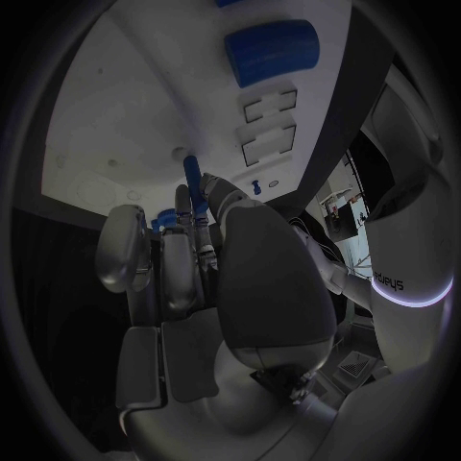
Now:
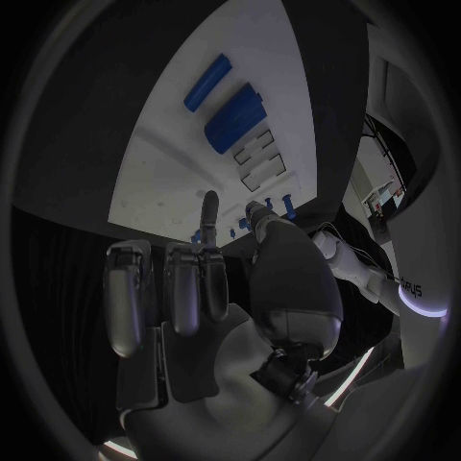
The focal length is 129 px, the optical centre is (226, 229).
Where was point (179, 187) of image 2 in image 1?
[147, 135]
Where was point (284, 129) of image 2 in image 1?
[303, 100]
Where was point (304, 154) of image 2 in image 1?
[307, 139]
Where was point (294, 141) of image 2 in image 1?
[305, 120]
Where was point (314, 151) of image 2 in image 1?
[315, 139]
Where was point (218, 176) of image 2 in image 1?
[209, 132]
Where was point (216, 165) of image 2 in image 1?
[212, 113]
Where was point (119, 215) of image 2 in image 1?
[53, 183]
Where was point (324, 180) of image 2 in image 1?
[309, 173]
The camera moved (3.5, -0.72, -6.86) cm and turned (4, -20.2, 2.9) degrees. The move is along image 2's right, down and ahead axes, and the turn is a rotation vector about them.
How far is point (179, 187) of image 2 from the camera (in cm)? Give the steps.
Match in image 1: (147, 135)
Lens distortion: too large to triangulate
Depth ≈ 18.5 cm
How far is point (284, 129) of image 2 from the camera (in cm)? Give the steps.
Match in image 1: (303, 100)
Lens distortion: too large to triangulate
Depth ≈ 14.4 cm
